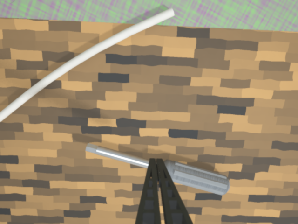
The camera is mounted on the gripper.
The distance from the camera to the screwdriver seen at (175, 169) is 17.1 centimeters.
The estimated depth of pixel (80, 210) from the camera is 19.9 centimeters.
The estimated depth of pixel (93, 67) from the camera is 17.1 centimeters.
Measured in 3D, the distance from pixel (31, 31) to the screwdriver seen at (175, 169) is 17.4 centimeters.
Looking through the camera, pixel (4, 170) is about 19.0 centimeters away.
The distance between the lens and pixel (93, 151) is 17.2 centimeters.
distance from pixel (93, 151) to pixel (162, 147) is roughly 6.5 centimeters
